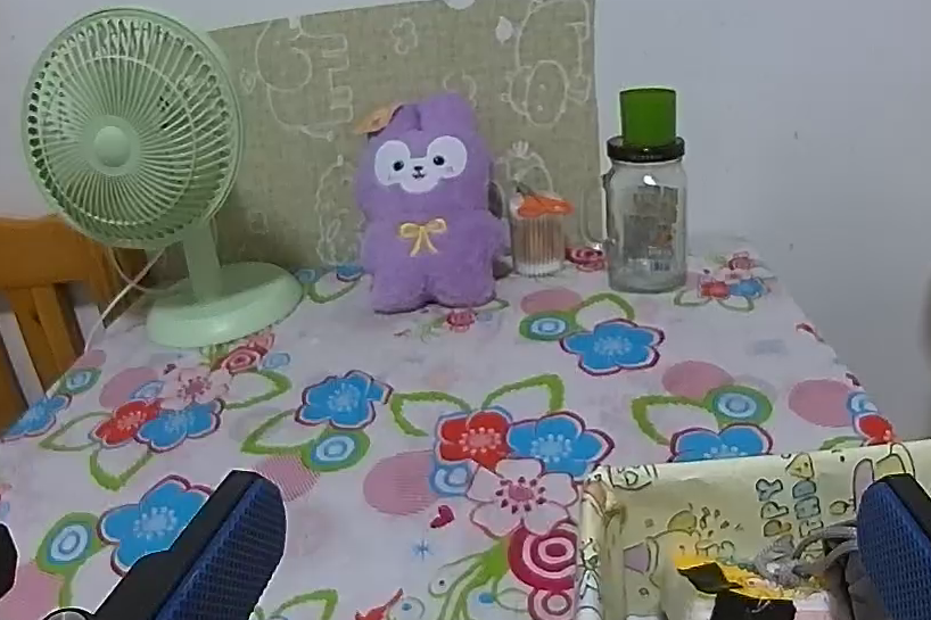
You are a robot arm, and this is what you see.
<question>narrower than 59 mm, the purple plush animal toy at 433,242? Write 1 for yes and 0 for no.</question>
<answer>0</answer>
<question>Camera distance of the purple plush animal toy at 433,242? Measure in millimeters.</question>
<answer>634 mm</answer>
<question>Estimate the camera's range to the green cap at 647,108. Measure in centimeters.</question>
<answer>60 cm</answer>
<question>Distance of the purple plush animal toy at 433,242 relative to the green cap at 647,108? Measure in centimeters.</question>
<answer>23 cm</answer>
